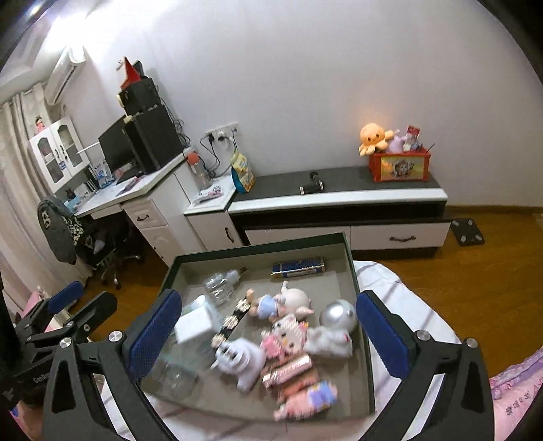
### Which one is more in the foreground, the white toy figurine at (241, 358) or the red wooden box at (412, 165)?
The white toy figurine

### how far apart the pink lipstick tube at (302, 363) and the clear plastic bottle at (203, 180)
Roughly 131.0 cm

